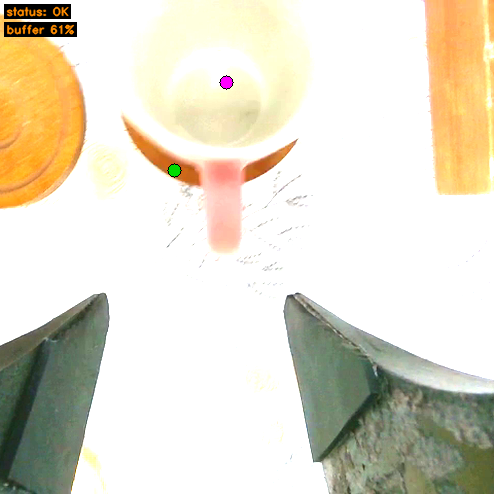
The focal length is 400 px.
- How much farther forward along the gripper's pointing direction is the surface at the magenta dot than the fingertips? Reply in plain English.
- About 13.1 cm along the axis.
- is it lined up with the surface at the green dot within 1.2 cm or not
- no
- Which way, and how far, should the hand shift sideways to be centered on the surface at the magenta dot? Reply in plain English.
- From here, 1.6 cm to the right.
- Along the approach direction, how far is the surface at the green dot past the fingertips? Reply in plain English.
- The surface at the green dot: 10.1 cm.
